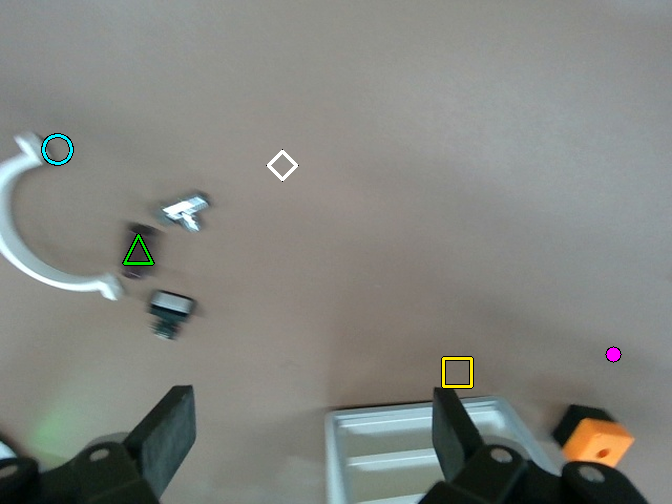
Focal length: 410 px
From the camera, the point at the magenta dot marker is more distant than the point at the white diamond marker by 173 millimetres.
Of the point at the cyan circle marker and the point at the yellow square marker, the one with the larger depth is the point at the yellow square marker.
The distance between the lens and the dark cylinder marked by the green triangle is 475 millimetres.
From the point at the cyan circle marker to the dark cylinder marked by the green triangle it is 135 millimetres.
